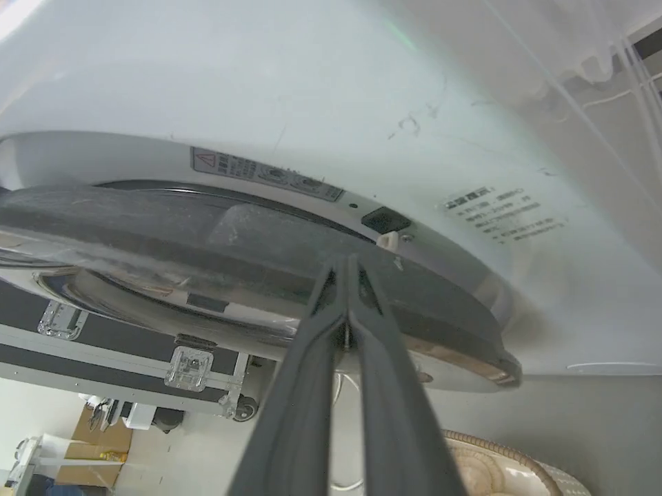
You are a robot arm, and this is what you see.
- Find the distance between point x=136, y=362 and the camera. Report lengths in millimeters.
- It's 889 mm away.
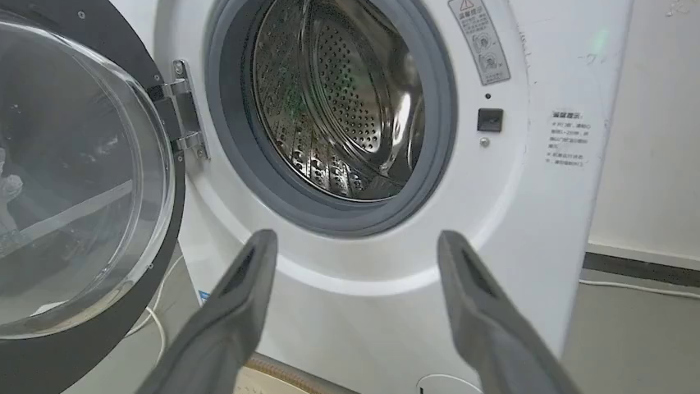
- Find the distance between point x=391, y=91 and the camera. Report lengths in millimeters.
- It's 797 mm away.
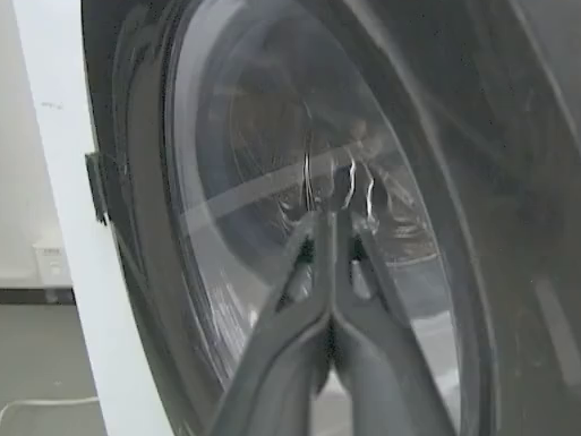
- Find the distance between point x=44, y=359 and the camera. Report lengths in millimeters.
- It's 1073 mm away.
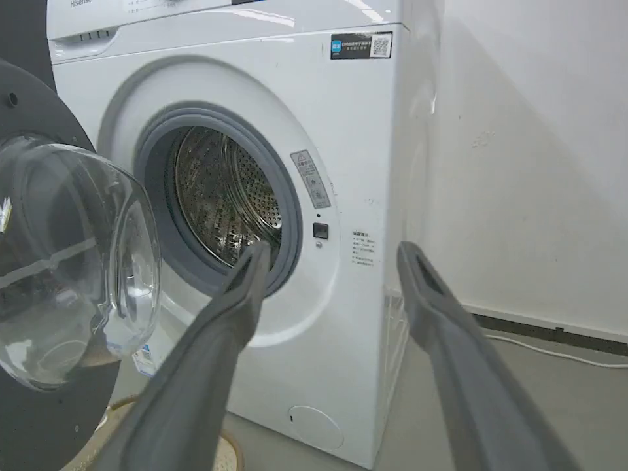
- Find the distance between point x=439, y=31 and the camera. Report lengths in millimeters.
- It's 640 mm away.
